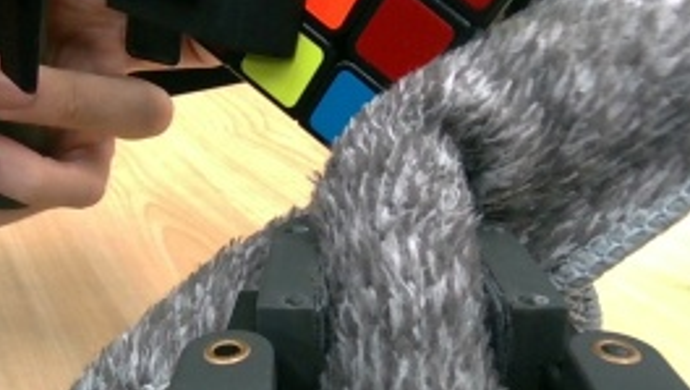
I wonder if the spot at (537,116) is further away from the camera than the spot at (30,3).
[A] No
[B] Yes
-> A
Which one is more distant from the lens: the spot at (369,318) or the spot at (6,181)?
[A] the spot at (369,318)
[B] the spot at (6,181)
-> B
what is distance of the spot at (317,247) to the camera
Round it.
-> 4 inches
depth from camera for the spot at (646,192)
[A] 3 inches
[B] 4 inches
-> B
